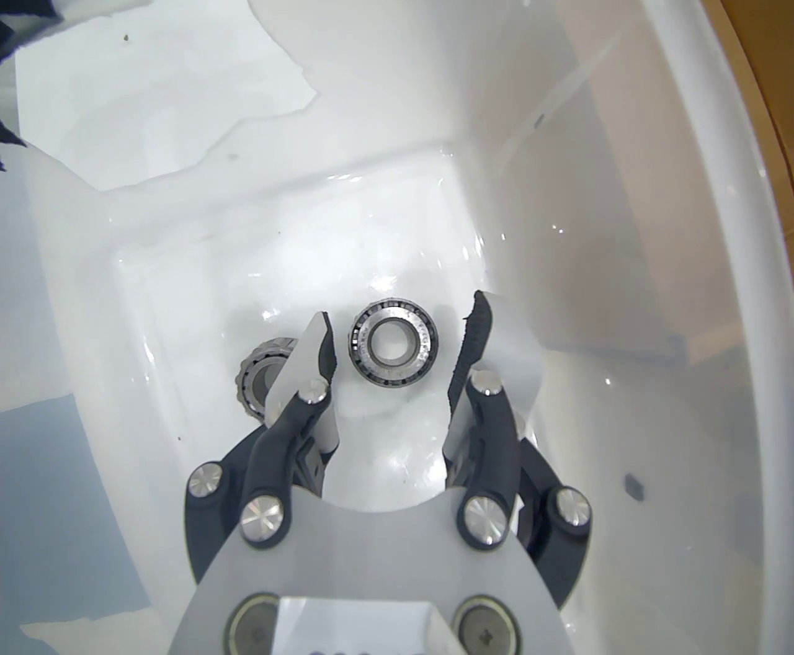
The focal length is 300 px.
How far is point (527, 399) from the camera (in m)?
0.088
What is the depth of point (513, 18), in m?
0.076
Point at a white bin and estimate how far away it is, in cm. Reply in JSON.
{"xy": [682, 186], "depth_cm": 5.5}
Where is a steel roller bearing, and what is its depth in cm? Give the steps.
Position in the image: (393, 348)
Opposite edges: (373, 383), (413, 302)
Size in pixels = √((413 − 373)² + (383 − 302)²) = 90 px
True size ≈ 3.8 cm
Distance = focal length × true size ÷ size in pixels = 300 × 3.8 ÷ 90 = 12.7 cm
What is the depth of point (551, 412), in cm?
13.3
